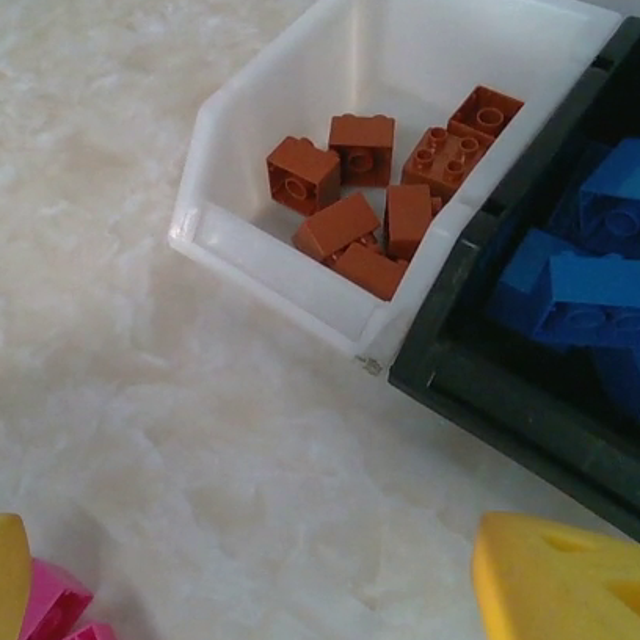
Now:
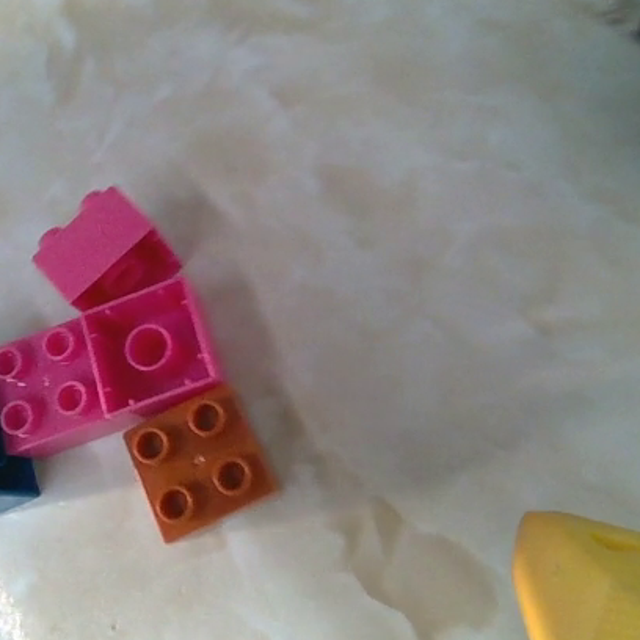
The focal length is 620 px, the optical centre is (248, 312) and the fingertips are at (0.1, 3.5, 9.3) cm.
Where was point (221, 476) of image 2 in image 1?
out of view
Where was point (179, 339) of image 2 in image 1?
out of view
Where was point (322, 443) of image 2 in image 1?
out of view
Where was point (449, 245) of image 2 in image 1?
[293, 544]
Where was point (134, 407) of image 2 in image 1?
out of view
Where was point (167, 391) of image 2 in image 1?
out of view
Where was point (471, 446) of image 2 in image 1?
out of view
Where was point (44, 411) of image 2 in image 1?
out of view
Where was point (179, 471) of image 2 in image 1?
out of view
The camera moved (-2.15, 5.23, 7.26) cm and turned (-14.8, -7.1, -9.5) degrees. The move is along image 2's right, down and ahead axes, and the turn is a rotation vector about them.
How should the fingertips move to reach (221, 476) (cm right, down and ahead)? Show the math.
Same point in image 1: out of view, so can't triangulate
Depth ≈ 15.6 cm
Right of the camera = (x - centre x) · depth / focal length = (221 - 248) · 15.6 / 620 = -0.7 cm
Down from the camera = (y - centre y) · depth / focal length = (476 - 312) · 15.6 / 620 = 4.1 cm
Offset = (right, down, depth) - fingertips = (-0.7, 4.1, 15.6) - (0.1, 3.5, 9.3) = (-0.8, 0.6, 6.3) cm
Is that point where the fingertips would close? no
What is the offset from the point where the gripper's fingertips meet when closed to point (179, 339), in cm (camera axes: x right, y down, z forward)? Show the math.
Same point in image 1: out of view, so can't triangulate
Depth ≈ 17.1 cm
Right of the camera = (x - centre x) · depth / focal length = (179 - 248) · 17.1 / 620 = -1.9 cm
Down from the camera = (y - centre y) · depth / focal length = (339 - 312) · 17.1 / 620 = 0.7 cm
Offset = (right, down, depth) - fingertips = (-1.9, 0.7, 17.1) - (0.1, 3.5, 9.3) = (-2.0, -2.8, 7.8) cm
Is that point where the fingertips would close? no
